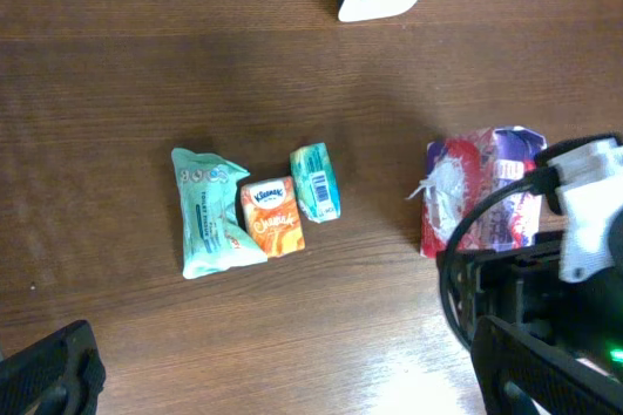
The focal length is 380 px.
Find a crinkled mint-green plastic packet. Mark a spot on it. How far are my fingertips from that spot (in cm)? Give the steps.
Where the fingertips would meet: pixel (283, 339), depth ≈ 9.5 cm
Crinkled mint-green plastic packet: pixel (219, 246), depth ≈ 35.4 cm
Ahead = object depth − fingertip depth = 35.4 − 9.5 = 25.9 cm
Right of the fingertips ≈ -6.2 cm
Down from the fingertips ≈ 0.5 cm
Total distance = √(ahead² + right² + down²) = √(25.9² + (-6.2)² + 0.5²) = 26.6 cm
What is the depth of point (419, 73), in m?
0.439
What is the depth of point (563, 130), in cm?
48.3
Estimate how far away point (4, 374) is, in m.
0.067
